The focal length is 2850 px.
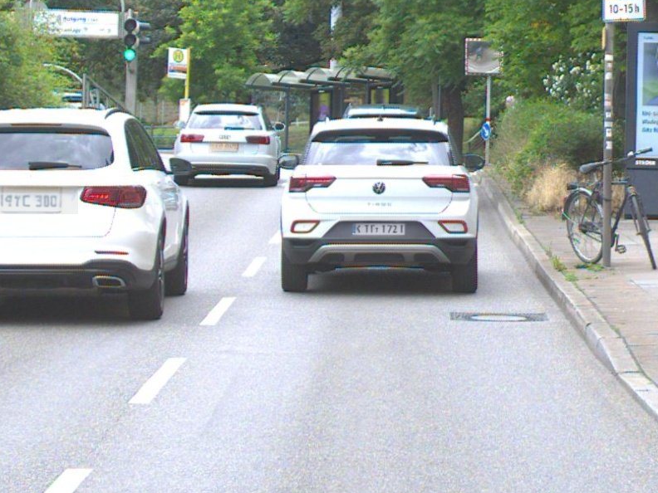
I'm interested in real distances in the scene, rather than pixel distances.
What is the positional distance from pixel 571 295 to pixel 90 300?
5.70 meters

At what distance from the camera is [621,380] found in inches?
682

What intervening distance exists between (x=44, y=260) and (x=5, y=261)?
0.92 ft

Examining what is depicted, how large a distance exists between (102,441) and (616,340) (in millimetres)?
6606

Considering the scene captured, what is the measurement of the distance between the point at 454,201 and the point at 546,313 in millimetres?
1607

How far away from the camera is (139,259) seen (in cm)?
2086

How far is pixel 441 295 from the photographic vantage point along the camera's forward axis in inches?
1001

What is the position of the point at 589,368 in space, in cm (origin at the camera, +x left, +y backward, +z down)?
(-168, -1835, 79)

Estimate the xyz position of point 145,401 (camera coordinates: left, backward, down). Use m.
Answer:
(1.02, -15.92, 0.86)

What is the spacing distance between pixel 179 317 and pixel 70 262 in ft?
3.70

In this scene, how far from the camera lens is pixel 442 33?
7636 centimetres

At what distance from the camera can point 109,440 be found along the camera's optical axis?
45.8ft

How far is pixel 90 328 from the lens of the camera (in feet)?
70.2

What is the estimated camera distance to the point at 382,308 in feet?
77.4

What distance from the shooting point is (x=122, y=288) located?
2090cm

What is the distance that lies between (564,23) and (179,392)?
40057mm

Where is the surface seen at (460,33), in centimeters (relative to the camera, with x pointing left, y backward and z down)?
(-354, -7648, -571)

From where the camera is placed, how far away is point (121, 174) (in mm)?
20906
